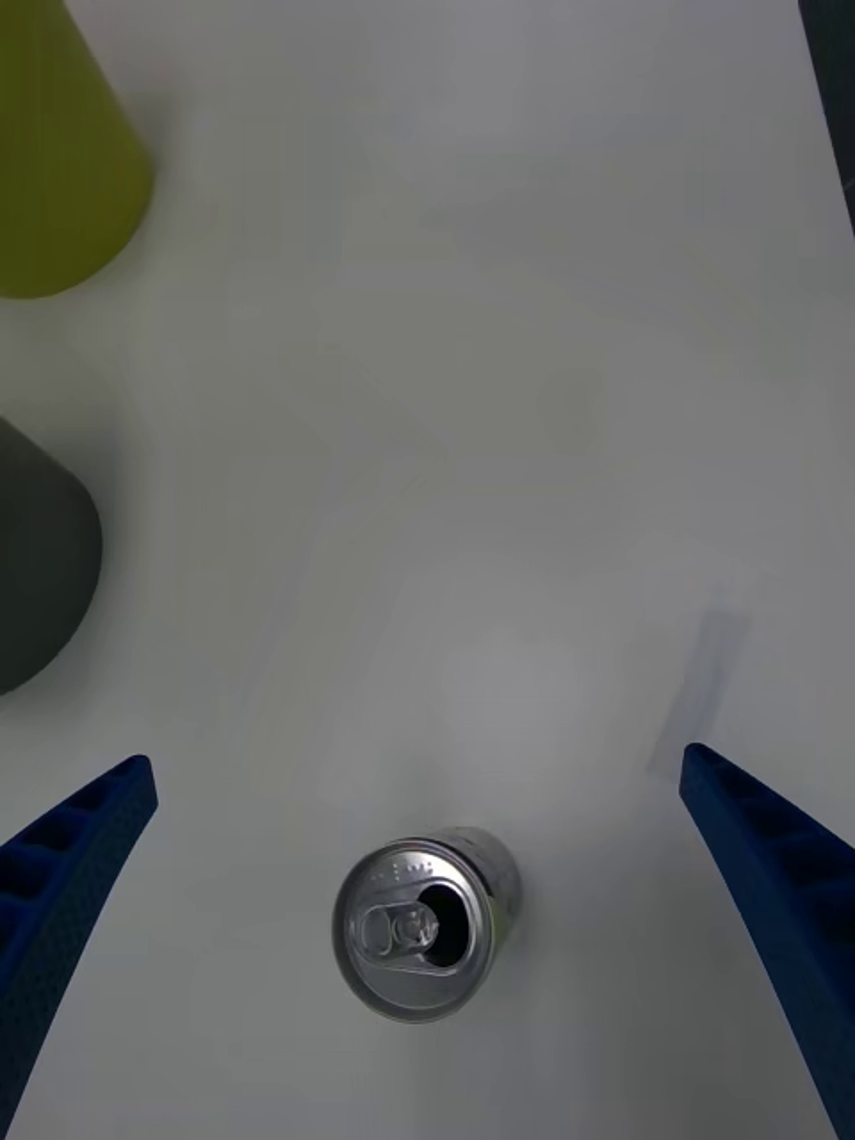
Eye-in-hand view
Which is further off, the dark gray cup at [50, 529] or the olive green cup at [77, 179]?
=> Measured from the camera, the farther of the dark gray cup at [50, 529] and the olive green cup at [77, 179] is the olive green cup.
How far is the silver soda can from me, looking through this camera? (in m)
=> The camera is separated from the silver soda can by 0.221 m.
